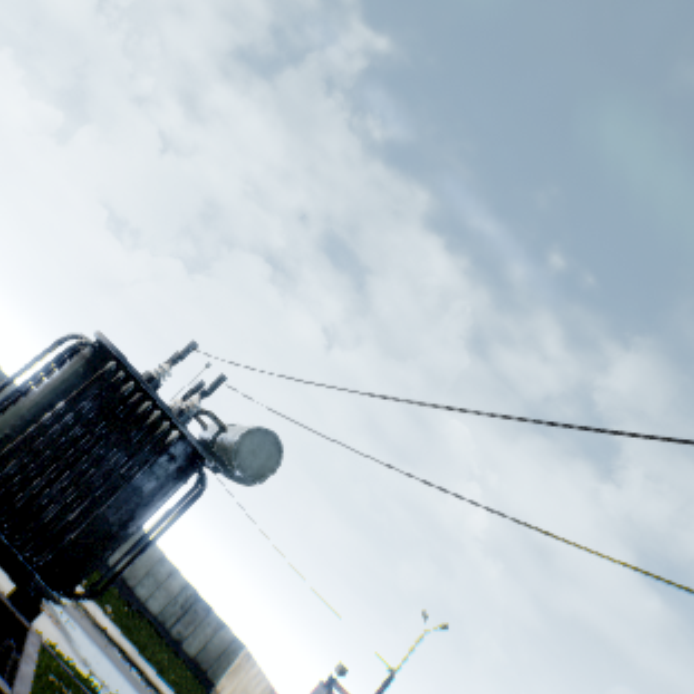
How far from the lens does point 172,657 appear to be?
4795cm

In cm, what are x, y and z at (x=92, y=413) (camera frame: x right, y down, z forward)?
(-370, 85, 1073)

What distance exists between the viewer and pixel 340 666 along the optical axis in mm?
42188

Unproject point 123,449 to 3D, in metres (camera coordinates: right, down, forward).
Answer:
(-3.25, 1.36, 10.83)

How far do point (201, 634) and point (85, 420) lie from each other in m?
44.9

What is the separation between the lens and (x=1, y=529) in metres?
10.8

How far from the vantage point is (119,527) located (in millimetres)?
11337

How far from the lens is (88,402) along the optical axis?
10.7m

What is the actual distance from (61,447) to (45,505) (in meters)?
0.99

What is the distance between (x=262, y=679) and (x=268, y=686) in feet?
4.69

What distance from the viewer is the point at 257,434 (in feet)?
38.5

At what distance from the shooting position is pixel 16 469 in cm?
1085

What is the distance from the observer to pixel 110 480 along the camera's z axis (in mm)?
10755

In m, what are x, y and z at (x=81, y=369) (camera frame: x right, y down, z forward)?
(-4.10, 0.23, 11.27)

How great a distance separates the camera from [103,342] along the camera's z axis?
37.6 ft
